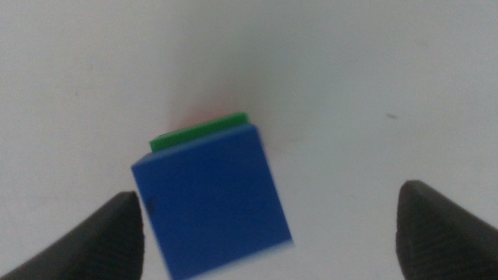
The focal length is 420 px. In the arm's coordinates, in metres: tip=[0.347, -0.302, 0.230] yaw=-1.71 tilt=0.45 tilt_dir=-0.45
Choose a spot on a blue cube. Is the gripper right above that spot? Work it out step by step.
Blue cube: at (212, 200)
Going straight down, the gripper lands at: (249, 183)
Gap right in the picture ≈ -0.018 m
Gap up in the picture ≈ -0.007 m
Picture right, in the arm's axes = (cos(yaw), sin(yaw)) = (cos(-1.71), sin(-1.71)) = (-0.139, -0.990)
Picture up, in the arm's axes = (-sin(yaw), cos(yaw)) = (0.990, -0.139)
Move = gap right · picture right + gap up · picture up = -0.018 · (-0.139, -0.990) + (-0.007) · (0.990, -0.139) = (-0.004, 0.019) m
New position = tip + move = (0.347, -0.302) + (-0.004, 0.019) = (0.343, -0.283) m
Length of the move = √((-0.004)² + 0.019²) = 0.019 m
Lined up (within 0.02 m)? 0.019 < 0.02, so yes
